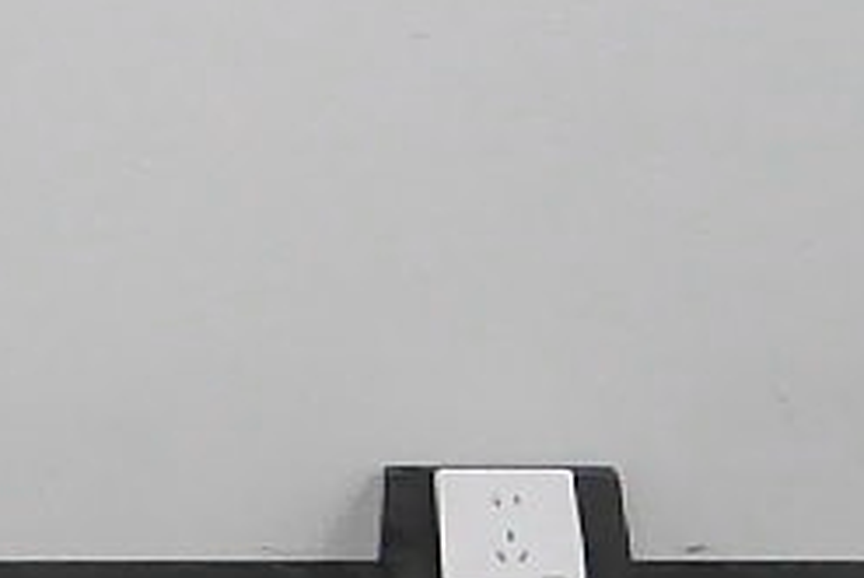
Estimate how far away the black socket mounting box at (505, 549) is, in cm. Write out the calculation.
Physical span ~ 14.8 cm
Endpoints: (383, 549), (627, 549)
Span in the image = 627 - 383 = 244 px
Focal length ~ 1720 px
Distance from the camera = focal length * physical span / span in the image = 1720 * 14.8 / 244 = 104.3 cm
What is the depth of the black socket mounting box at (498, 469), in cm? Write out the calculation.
Physical span ~ 14.3 cm
Endpoints: (383, 471), (613, 467)
Span in the image = sqrt((613 - 383)**2 + (471 - 467)**2) = 230 px
Distance from the camera = focal length * physical span / span in the image = 1720 * 14.3 / 230 = 106.9 cm
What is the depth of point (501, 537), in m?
1.029
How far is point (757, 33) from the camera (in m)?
0.972
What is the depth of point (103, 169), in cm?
99.9
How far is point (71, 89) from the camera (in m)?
0.978
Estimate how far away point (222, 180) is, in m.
1.002
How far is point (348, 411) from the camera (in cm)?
106.5
